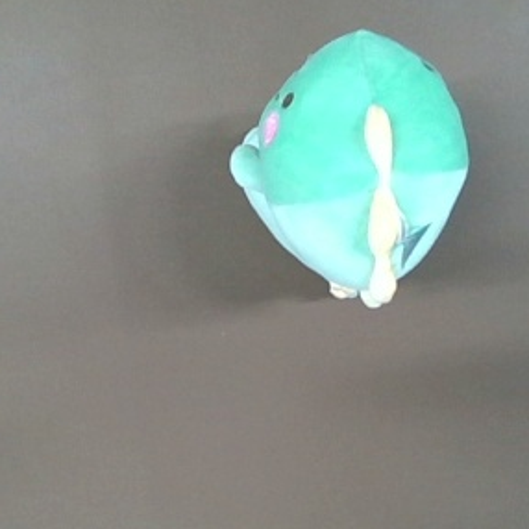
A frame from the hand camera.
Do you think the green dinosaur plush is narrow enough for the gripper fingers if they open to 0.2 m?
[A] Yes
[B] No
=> [A] Yes
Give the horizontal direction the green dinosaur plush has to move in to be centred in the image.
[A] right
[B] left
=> [B] left
